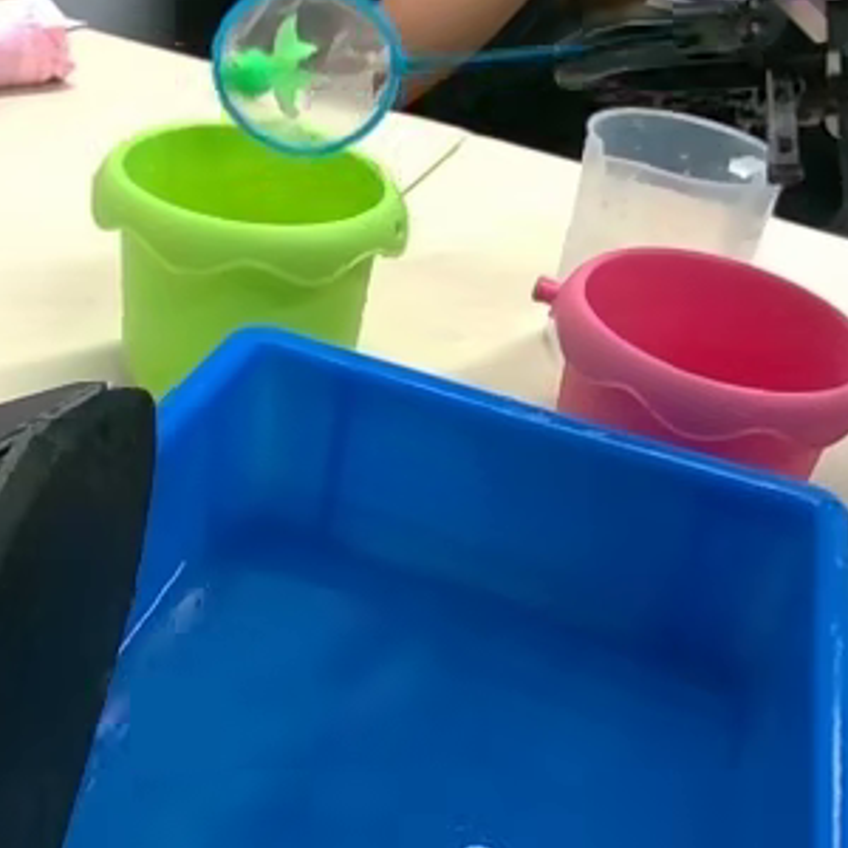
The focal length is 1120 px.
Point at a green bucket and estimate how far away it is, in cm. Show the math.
Pixel: (244, 233)
Edge pixels: (124, 270), (402, 207)
Span in pixels = √((402 − 124)² + (270 − 207)²) = 285 px
True span ≈ 10.2 cm
Depth = focal length × true span / span in pixels = 1120 × 10.2 / 285 = 40.1 cm
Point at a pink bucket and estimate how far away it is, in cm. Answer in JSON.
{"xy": [770, 349], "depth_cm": 41.6}
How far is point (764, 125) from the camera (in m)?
0.432
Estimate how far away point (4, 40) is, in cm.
69.3
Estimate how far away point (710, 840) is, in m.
0.289
